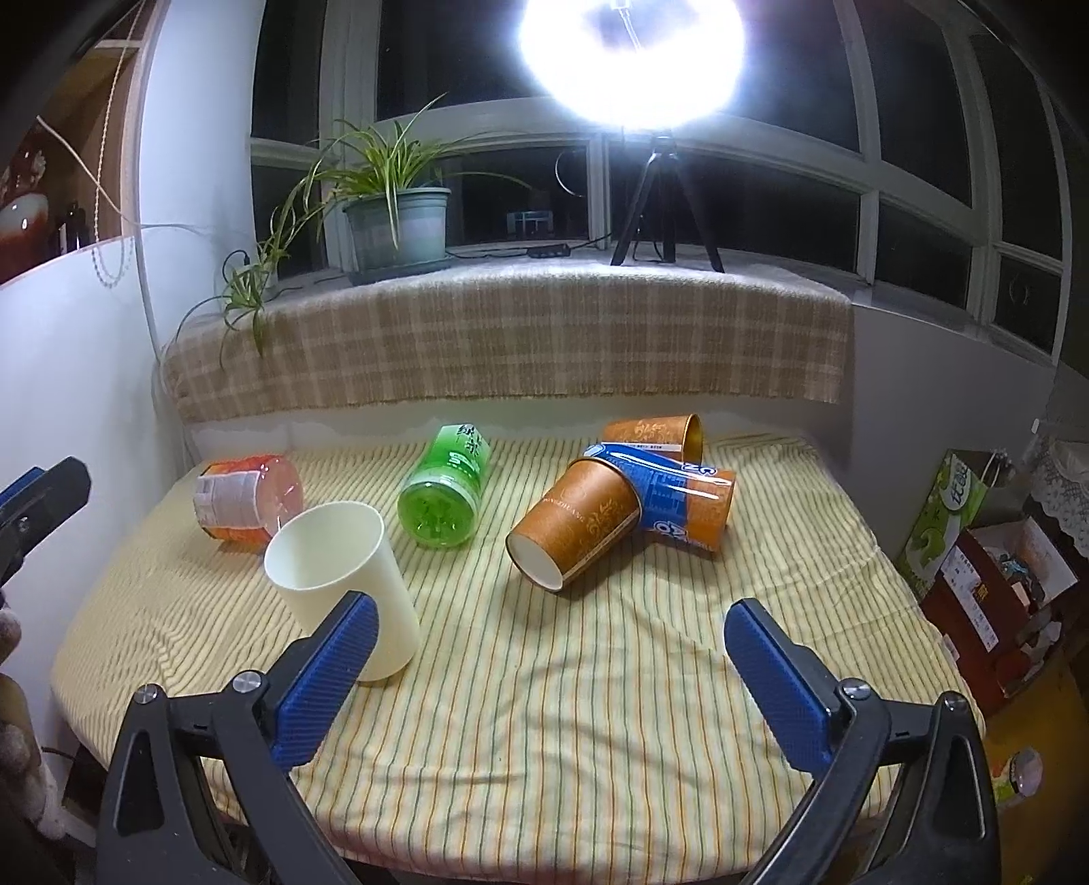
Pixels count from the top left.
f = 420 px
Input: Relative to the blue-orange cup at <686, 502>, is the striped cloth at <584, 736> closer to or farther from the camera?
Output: Closer
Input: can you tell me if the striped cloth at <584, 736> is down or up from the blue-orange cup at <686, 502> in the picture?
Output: Down
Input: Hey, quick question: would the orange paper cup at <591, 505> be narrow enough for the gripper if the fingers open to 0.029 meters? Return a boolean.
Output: False
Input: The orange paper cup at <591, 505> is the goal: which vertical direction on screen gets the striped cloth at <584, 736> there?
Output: Up
